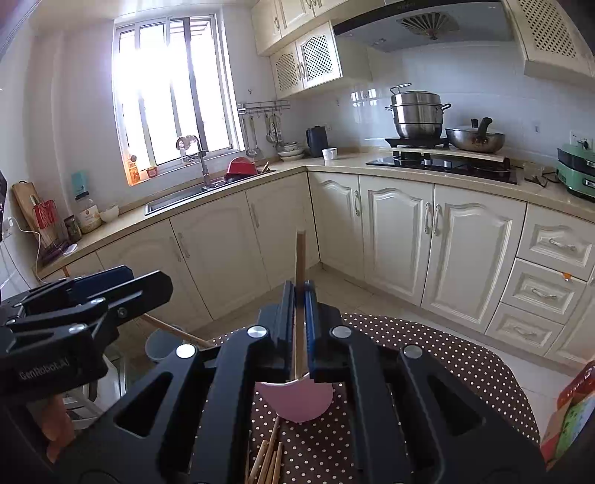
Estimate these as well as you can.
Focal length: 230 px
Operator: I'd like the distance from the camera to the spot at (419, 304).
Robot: 108 cm.
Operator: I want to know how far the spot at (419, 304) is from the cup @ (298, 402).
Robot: 115 cm.
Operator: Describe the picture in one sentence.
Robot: A black gripper holds a wooden stick over a pink cup on a polka-dot tablecloth, in a kitchen with cream cabinets, a sink and a stove.
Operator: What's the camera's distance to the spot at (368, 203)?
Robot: 115 cm.
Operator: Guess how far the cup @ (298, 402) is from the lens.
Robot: 18 cm.
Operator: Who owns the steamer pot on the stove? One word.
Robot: Unknown
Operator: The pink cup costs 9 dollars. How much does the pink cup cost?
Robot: The pink cup costs 9 dollars.
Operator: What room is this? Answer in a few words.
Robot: A home kitchen.
